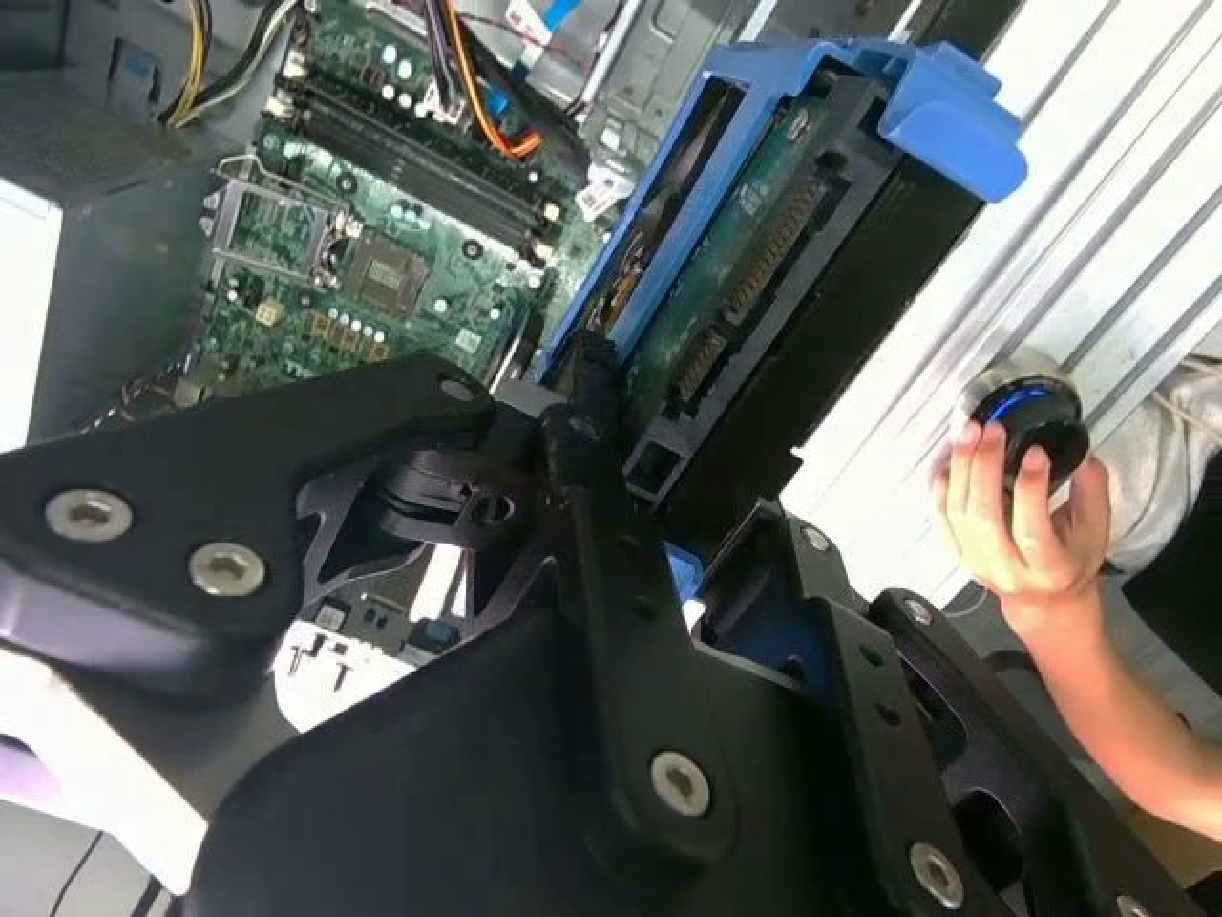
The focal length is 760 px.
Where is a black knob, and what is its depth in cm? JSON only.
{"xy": [1026, 426], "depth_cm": 43.0}
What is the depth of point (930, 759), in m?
0.080
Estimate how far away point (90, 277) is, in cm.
32.3
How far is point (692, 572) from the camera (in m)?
0.130
